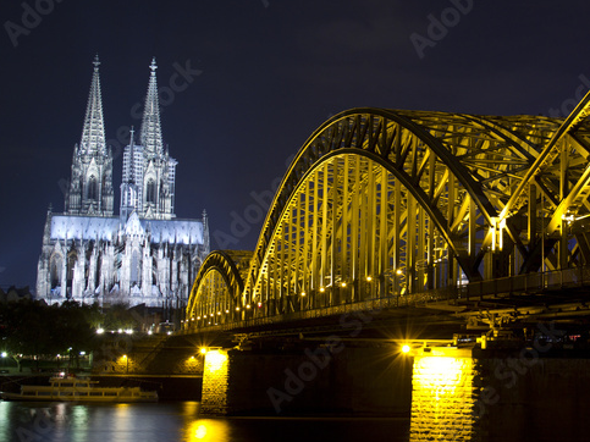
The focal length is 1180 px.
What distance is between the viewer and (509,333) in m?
48.2

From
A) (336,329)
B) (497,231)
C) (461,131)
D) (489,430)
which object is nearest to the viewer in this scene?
(489,430)

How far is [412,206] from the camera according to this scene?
6793 centimetres

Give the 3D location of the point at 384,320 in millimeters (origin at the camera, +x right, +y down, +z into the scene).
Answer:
(4641, 5165, 61388)

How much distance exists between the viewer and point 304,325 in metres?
79.2

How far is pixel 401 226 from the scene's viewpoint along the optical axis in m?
74.3

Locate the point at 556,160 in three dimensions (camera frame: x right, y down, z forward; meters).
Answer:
(11.25, -2.59, 50.13)

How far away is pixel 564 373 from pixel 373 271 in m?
33.3

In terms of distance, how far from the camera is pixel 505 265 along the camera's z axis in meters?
52.1

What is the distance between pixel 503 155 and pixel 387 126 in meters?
10.8

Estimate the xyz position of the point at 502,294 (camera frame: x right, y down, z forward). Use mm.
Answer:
(7854, 2804, 44361)

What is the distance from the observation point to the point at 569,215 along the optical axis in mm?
45483

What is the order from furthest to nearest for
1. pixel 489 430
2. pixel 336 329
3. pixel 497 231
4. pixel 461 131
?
pixel 336 329 > pixel 461 131 > pixel 497 231 > pixel 489 430

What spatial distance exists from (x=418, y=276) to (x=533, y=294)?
1012 inches

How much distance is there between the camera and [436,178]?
224ft

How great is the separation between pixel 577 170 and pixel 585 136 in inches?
163

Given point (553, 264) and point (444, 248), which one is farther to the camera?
point (444, 248)

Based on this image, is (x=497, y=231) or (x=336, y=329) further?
(x=336, y=329)

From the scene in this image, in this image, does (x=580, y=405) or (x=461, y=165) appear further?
(x=461, y=165)

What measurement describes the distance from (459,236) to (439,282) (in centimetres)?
266

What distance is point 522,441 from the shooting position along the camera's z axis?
42066 millimetres

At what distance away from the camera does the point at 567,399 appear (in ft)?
138

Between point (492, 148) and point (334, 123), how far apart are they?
20236 millimetres
